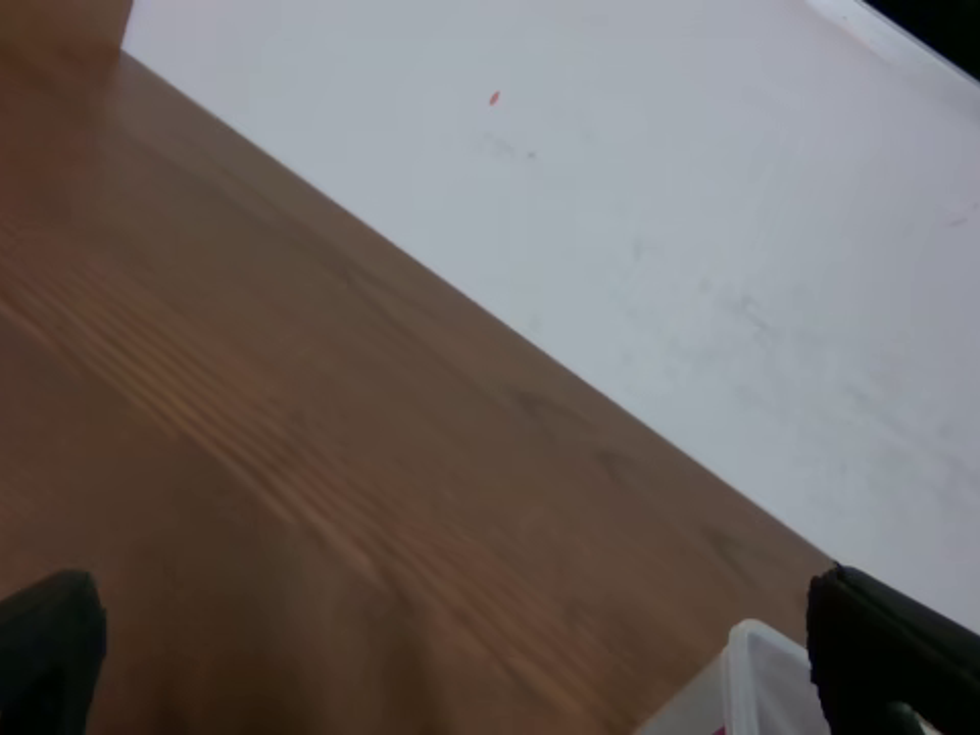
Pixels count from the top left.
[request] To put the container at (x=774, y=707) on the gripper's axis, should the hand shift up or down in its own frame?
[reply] down
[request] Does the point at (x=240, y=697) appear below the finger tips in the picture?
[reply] yes
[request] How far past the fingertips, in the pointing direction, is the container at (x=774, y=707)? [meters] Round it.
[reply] 0.15
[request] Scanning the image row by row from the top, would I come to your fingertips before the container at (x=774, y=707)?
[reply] yes
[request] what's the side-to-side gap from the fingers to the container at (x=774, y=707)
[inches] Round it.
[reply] right by 6
